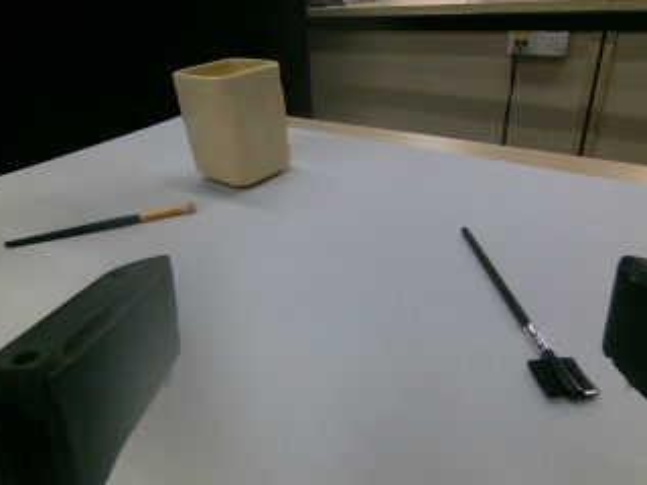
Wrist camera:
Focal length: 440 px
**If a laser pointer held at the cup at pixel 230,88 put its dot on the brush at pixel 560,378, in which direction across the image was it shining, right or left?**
right

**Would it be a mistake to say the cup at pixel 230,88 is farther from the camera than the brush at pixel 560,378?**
no

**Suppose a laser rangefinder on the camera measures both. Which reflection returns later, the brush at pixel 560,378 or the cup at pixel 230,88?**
the cup

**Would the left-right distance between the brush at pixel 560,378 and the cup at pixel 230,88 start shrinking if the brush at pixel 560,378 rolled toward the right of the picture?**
no

